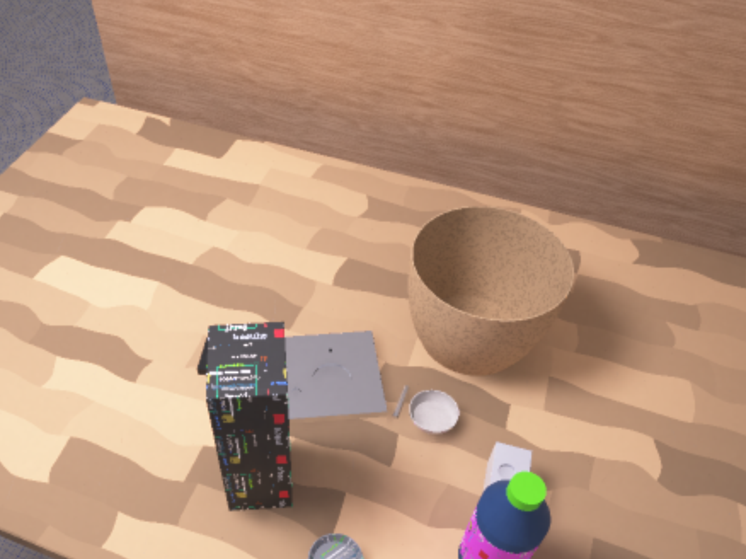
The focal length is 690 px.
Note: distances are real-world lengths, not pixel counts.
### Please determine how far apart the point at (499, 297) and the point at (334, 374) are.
25.1 centimetres

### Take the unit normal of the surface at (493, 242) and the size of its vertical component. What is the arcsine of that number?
7 deg

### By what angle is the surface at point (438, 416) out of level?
1 deg

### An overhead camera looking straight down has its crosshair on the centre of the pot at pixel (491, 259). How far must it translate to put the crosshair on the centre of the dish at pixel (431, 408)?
14.1 centimetres

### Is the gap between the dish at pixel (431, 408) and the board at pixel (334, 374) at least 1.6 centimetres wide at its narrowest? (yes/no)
yes

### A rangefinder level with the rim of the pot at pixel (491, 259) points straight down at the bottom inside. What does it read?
13.4 centimetres

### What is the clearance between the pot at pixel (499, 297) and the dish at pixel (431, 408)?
3.8 centimetres

